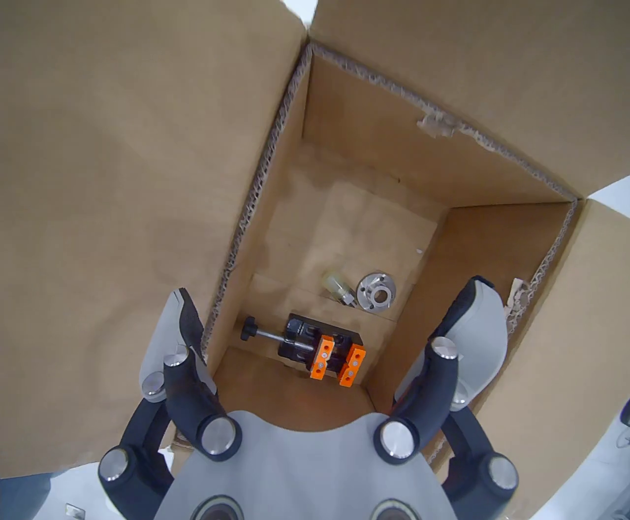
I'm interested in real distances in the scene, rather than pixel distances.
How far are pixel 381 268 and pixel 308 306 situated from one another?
0.113 meters

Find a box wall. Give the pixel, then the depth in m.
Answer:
(123,173), 0.108 m

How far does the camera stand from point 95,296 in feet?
0.394

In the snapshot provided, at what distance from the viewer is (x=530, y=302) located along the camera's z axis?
18.0 centimetres

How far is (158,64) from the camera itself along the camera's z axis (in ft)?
0.324

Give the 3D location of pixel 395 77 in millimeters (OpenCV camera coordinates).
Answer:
(55, -119, 140)

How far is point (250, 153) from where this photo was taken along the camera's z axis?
137 mm

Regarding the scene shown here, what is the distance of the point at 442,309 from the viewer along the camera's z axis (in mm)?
269

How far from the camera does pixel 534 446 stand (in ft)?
0.606

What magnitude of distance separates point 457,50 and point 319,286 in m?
0.268

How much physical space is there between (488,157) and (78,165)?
0.824 ft

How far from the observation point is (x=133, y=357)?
0.143 m

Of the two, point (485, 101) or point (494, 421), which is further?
point (494, 421)

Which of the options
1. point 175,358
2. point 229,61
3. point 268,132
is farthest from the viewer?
point 268,132

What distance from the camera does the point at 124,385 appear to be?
0.146 metres

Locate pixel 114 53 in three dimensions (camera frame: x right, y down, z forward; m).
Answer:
(-0.081, -0.091, 0.089)

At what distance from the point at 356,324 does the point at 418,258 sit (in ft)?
0.420

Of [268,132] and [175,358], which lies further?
[268,132]
